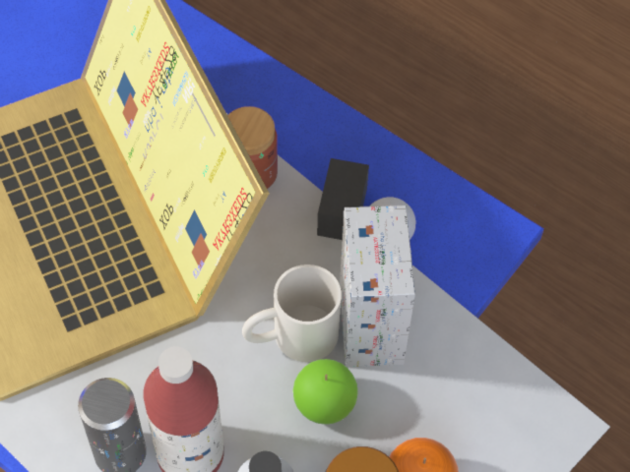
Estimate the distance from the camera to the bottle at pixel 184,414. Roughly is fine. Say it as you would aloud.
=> One hundred thirty-one centimetres
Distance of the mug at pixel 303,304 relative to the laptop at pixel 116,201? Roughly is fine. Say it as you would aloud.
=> Twenty-four centimetres
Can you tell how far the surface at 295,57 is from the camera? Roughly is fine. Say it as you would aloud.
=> Two hundred seventy-three centimetres
